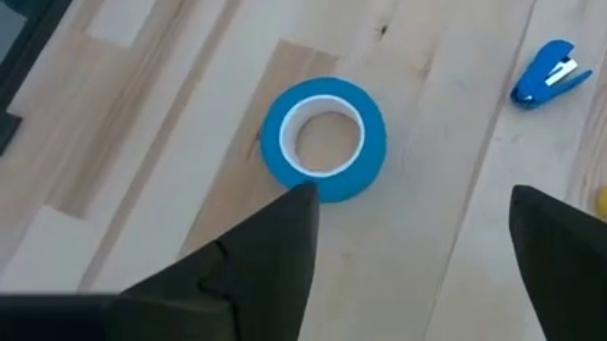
**What's the approach distance from the fingertips to the blue tape roll at (321, 97)?
[1] 0.031m [2] 0.015m [3] 0.134m [4] 0.064m**
3

**Is the blue tape roll at (321, 97) on the left or right of the gripper as seen in the photo?
[1] left [2] right**
1

